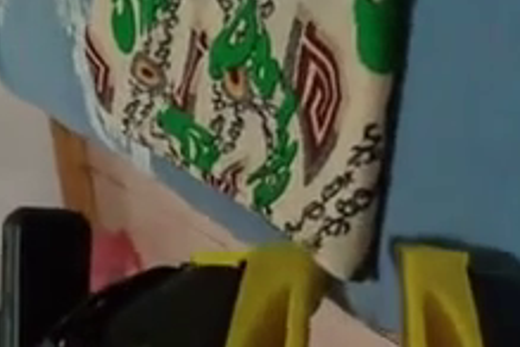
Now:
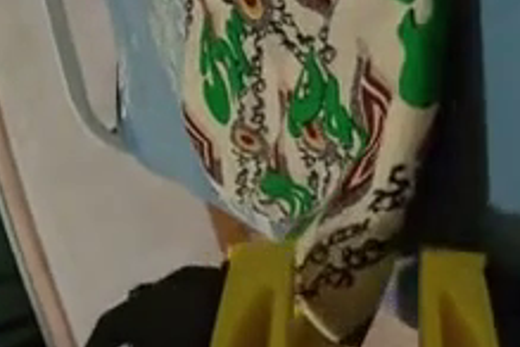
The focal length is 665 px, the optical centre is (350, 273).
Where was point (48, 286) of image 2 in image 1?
out of view
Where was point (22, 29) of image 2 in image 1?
out of view
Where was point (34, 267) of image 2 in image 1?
out of view
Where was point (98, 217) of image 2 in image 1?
out of view
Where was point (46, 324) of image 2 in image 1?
out of view
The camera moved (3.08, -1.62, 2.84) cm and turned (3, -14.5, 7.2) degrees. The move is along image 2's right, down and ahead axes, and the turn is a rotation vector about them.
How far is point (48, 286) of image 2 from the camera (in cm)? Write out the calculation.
In image 1: out of view, so can't triangulate
Depth by eye ≈ 407.3 cm
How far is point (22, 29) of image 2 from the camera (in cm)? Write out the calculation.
In image 1: out of view, so can't triangulate
Depth by eye ≈ 362.9 cm
